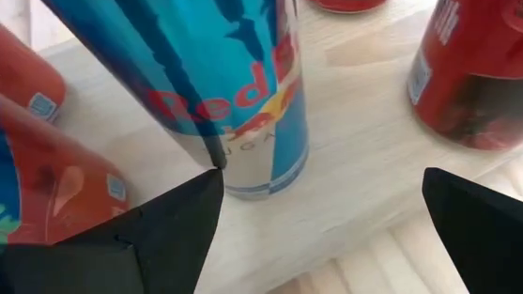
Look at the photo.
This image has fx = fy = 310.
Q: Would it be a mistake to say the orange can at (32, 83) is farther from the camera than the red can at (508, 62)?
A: no
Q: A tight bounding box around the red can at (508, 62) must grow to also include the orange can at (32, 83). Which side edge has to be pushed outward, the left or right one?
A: left
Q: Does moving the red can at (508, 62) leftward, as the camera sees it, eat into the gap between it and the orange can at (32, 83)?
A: yes
